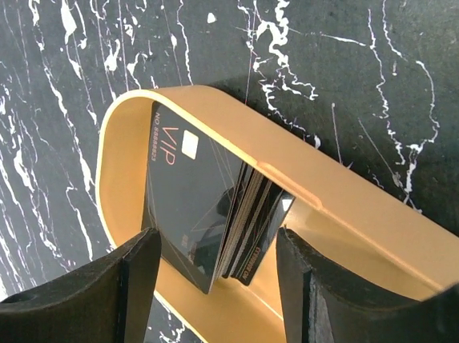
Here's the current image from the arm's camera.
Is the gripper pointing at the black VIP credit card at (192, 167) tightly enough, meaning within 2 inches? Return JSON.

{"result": true}

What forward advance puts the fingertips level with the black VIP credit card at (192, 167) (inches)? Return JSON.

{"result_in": 1.1}

